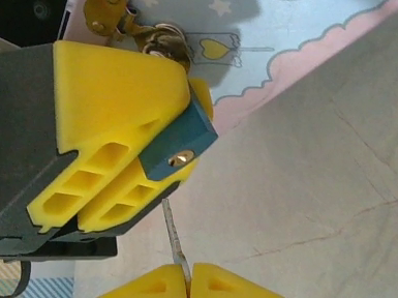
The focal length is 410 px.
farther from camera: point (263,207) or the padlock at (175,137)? Point (263,207).
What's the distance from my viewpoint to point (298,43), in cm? Approximately 11.8 cm.
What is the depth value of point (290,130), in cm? Approximately 21.2 cm.
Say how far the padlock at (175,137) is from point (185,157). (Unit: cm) Approximately 0.7 cm.
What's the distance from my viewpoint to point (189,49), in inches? Approximately 5.1 in.
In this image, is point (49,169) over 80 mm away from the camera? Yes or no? Yes.
